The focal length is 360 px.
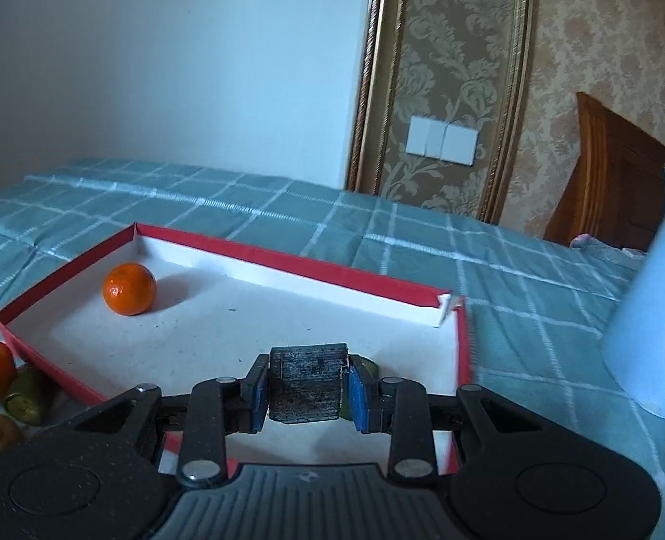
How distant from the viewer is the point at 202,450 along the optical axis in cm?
6.0

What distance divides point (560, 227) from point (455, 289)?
74.8 centimetres

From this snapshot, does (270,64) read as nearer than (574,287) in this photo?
No

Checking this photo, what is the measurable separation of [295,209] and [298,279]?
212 millimetres

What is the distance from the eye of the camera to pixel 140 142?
2.704ft

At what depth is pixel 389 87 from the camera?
71.4 centimetres

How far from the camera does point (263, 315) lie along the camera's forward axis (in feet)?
0.924

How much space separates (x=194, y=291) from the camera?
11.56 inches

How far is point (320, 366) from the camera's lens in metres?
0.126

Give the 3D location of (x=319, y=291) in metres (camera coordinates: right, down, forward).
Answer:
(-0.011, 0.019, 0.308)

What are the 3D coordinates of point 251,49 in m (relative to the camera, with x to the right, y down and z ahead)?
(-0.186, -0.531, 0.735)

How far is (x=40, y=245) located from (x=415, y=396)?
17.39 inches

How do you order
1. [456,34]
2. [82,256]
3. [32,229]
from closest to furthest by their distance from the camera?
1. [82,256]
2. [32,229]
3. [456,34]

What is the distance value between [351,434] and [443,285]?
22.2cm

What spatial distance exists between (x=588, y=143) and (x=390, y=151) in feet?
1.870

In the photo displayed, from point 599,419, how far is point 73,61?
1.248 metres

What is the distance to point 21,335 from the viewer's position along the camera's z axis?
19.5 centimetres

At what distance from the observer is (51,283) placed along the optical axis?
230 millimetres

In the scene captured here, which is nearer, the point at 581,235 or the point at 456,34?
the point at 456,34

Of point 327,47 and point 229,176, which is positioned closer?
point 229,176

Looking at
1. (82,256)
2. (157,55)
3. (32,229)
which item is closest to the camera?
(82,256)

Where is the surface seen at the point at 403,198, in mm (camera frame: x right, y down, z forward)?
(171, -171, 850)

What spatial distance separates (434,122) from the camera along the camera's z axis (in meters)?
0.761
